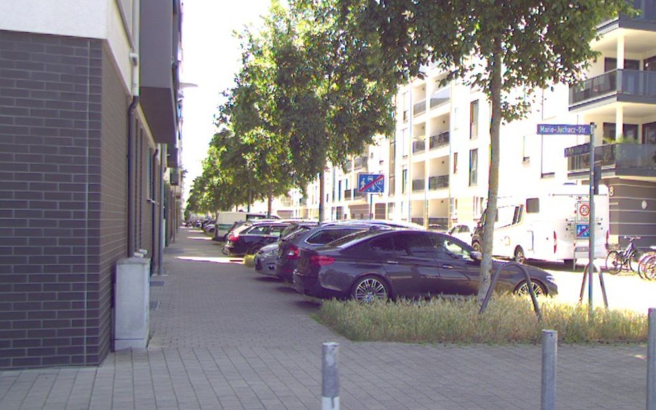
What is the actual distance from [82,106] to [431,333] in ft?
15.9

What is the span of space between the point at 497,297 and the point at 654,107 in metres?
22.9

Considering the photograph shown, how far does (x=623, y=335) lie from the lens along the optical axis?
8.81m

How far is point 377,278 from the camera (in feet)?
36.0

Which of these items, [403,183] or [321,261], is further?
[403,183]

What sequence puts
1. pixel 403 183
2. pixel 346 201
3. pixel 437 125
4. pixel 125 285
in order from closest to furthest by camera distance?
1. pixel 125 285
2. pixel 437 125
3. pixel 403 183
4. pixel 346 201

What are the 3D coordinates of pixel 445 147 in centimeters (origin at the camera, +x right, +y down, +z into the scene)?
(805, -374, 4474)

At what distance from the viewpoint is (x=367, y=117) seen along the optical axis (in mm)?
21148

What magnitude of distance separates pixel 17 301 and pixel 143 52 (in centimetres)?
439

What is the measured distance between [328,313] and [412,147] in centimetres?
4195

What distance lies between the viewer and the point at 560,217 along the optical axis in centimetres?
2194

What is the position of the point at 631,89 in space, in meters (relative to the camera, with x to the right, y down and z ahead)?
(13.97, -5.12, 29.85)

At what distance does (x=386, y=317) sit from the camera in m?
8.63

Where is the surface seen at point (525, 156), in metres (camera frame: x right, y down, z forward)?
(10.23, -2.41, 33.72)

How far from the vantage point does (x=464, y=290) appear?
407 inches

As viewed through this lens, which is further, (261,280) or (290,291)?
(261,280)

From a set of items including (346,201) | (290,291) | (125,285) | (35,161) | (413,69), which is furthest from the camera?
(346,201)

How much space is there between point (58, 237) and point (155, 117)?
7414mm

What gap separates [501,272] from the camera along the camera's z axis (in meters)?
11.4

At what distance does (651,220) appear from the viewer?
28.4 metres

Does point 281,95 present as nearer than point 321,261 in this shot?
No

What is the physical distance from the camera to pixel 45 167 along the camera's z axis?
615cm

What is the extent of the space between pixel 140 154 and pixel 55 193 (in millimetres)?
7379
